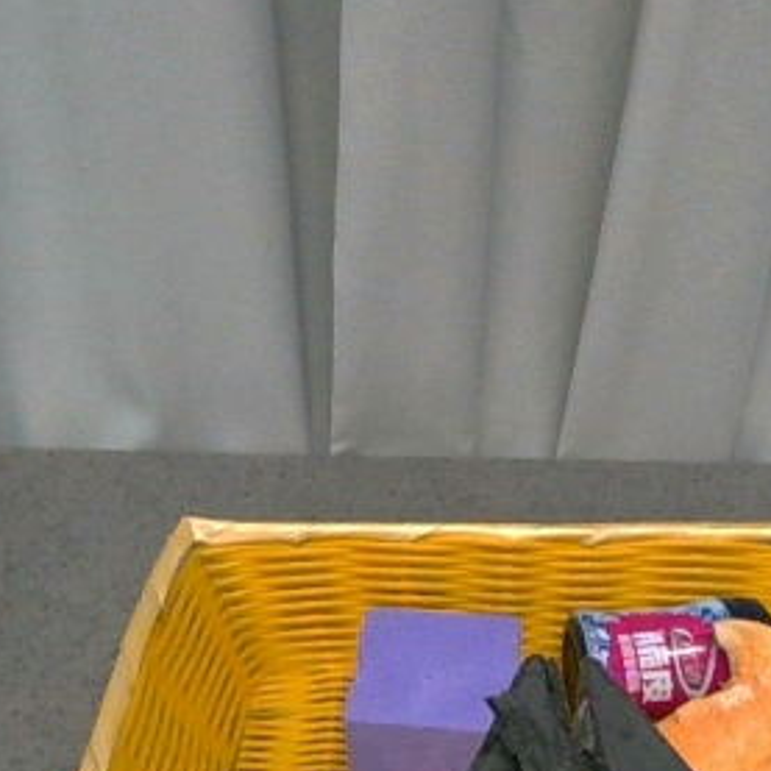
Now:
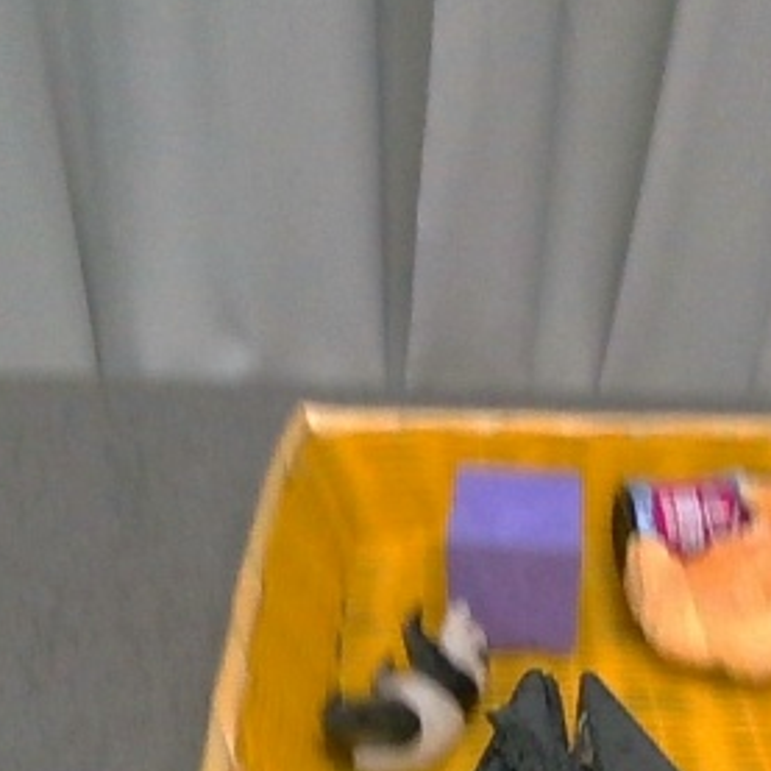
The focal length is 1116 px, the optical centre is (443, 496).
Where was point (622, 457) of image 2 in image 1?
[575, 571]
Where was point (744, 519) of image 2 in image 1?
[722, 673]
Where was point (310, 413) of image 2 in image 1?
[196, 522]
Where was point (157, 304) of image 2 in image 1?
[34, 365]
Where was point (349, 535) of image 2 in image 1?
[244, 672]
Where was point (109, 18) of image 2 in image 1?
out of view
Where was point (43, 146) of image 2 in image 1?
out of view
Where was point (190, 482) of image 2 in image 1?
[64, 593]
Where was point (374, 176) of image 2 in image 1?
[281, 218]
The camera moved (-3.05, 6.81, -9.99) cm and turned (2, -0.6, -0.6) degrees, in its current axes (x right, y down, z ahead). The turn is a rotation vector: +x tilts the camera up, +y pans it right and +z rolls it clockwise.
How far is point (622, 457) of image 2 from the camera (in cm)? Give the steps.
Match in image 1: (575, 571)
Lens distortion: small
Corrected for the turn = (575, 571) rotated by (-2, 0.6, 0.6) degrees = (586, 612)
Parallax in y = 612 - 457 = 155 px
Pixels from centre = 612 - 496 = 116 px
Depth = (focal length * move down - pixels from centre * move ahead) / parallax = (1116 * 6.81 - 116 * (-9.99)) / 155 = (7599.96 - (-1158.84)) / 155 = 8758.8 / 155 = 56.5 cm
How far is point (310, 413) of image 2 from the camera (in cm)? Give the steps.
Match in image 1: (196, 522)
Lens distortion: small
Corrected for the turn = (196, 522) rotated by (-2, 0.6, 0.6) degrees = (207, 558)
Parallax in y = 558 - 413 = 145 px
Pixels from centre = 558 - 496 = 62 px
Depth = (focal length * move down - pixels from centre * move ahead) / parallax = (1116 * 6.81 - 62 * (-9.99)) / 145 = (7599.96 - (-619.38)) / 145 = 8219.34 / 145 = 56.7 cm
